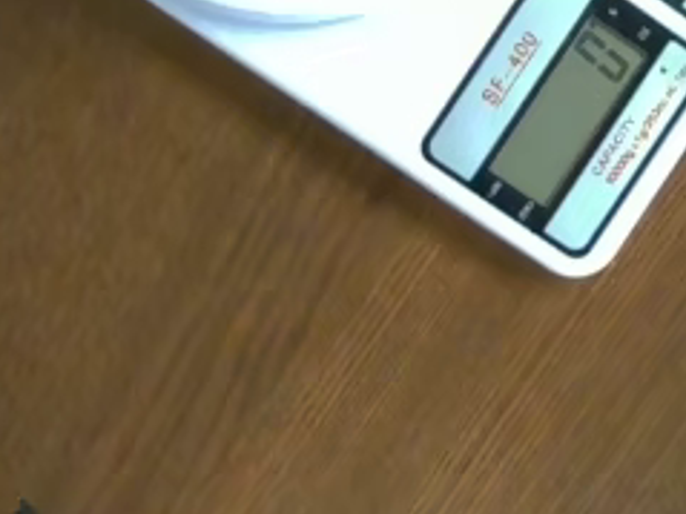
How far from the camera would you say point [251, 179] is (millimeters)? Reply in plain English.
Relative to the camera, point [251, 179] sits at a depth of 291 millimeters.
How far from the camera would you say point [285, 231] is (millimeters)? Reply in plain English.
Relative to the camera, point [285, 231] sits at a depth of 288 millimeters.
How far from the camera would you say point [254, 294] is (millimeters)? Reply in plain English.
Relative to the camera, point [254, 294] sits at a depth of 290 millimeters.
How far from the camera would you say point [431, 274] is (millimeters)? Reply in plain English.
Relative to the camera, point [431, 274] sits at a depth of 279 millimeters.
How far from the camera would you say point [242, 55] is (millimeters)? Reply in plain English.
Relative to the camera, point [242, 55] sits at a depth of 269 millimeters.
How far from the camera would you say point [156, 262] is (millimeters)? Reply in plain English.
Relative to the camera, point [156, 262] sits at a depth of 297 millimeters.
